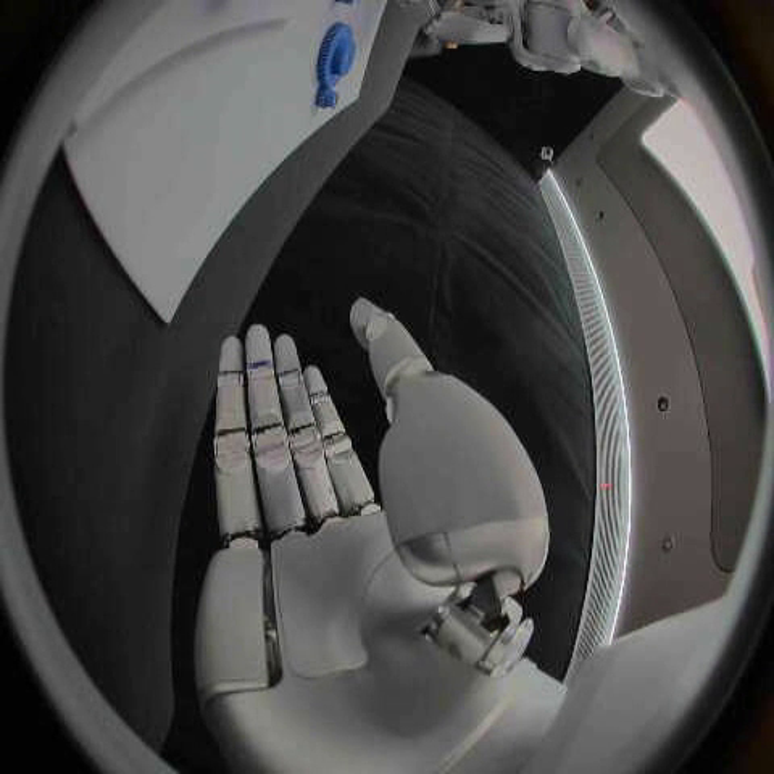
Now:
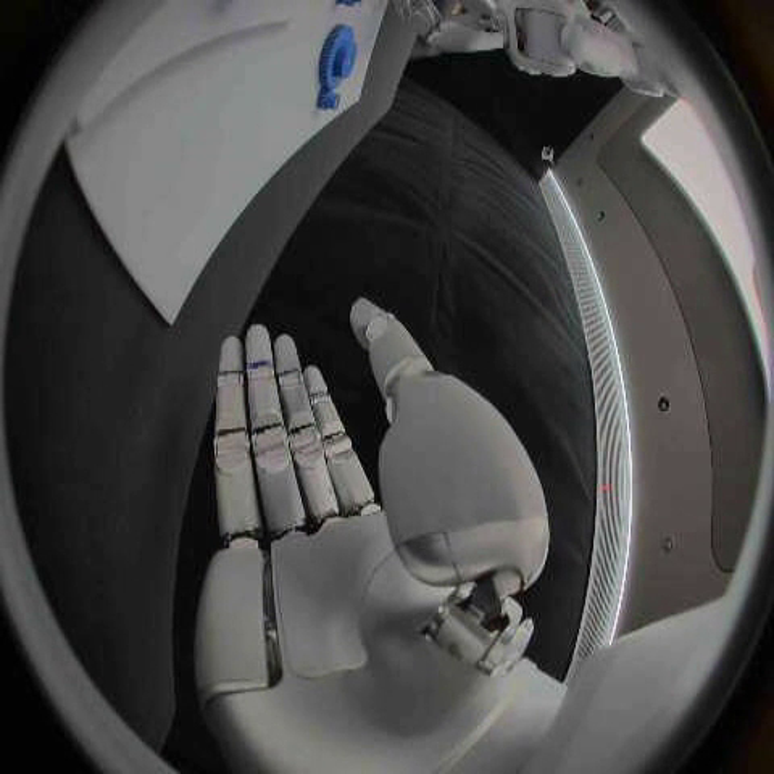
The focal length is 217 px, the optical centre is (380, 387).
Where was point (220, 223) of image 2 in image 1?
[217, 221]
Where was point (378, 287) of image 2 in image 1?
[377, 287]
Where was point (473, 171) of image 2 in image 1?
[472, 171]
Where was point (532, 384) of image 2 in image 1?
[532, 384]
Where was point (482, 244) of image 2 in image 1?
[482, 244]
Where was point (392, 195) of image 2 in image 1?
[392, 195]
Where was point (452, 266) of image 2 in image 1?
[451, 266]
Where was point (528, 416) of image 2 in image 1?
[527, 416]
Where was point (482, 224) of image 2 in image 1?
[482, 224]
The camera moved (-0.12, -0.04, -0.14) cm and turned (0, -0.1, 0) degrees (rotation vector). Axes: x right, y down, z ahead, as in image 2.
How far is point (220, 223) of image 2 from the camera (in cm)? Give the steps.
In image 1: (217, 221)
Lens distortion: too large to triangulate
Estimated depth ≈ 12.1 cm
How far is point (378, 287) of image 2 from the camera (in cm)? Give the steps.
In image 1: (377, 287)
Lens distortion: too large to triangulate
Estimated depth ≈ 70.0 cm
